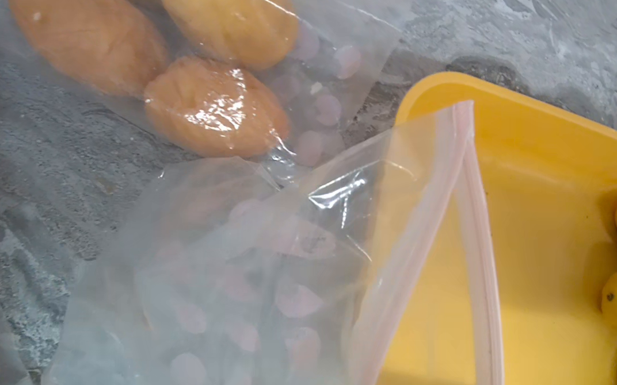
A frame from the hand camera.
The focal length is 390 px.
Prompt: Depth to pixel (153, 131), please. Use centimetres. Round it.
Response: About 30 cm

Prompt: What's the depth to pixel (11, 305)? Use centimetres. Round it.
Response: About 26 cm

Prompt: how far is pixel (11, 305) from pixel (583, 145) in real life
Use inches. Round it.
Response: About 17 in

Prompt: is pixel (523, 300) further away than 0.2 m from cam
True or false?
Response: True

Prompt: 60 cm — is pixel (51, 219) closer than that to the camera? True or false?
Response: True

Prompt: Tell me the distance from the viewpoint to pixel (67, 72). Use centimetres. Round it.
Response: About 26 cm

